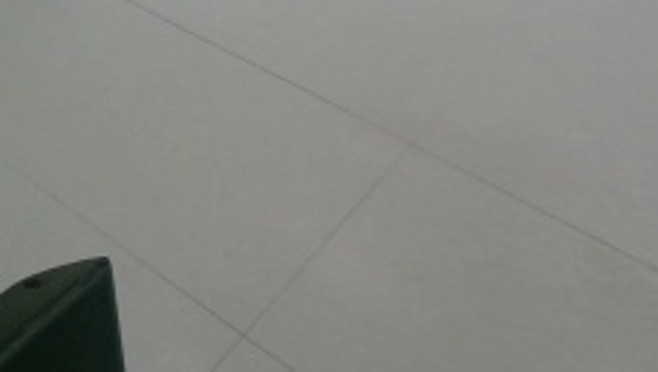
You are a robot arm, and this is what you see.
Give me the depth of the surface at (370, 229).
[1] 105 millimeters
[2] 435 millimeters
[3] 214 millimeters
3
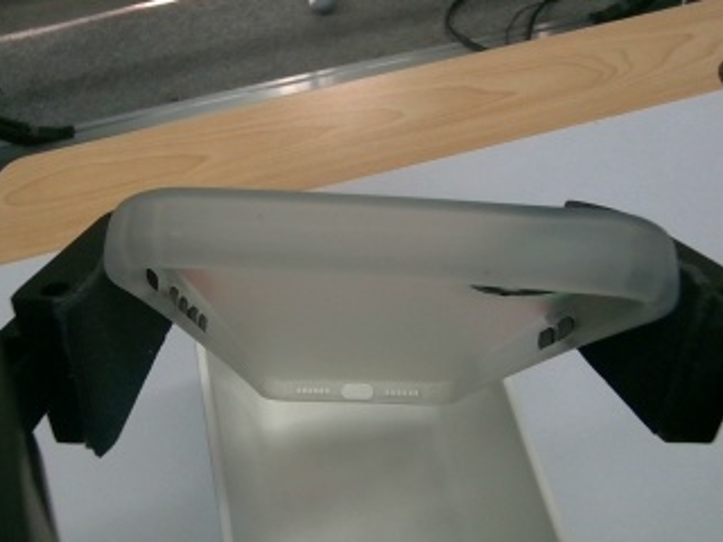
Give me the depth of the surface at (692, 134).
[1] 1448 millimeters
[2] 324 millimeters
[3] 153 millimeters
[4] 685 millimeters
2
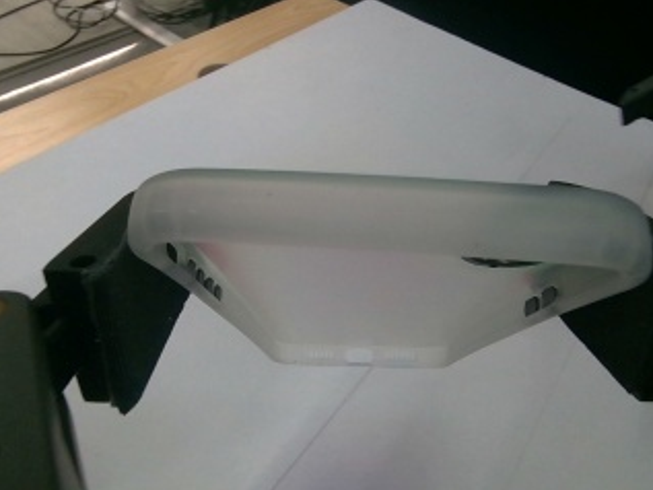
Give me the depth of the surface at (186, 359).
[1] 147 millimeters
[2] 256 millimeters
2
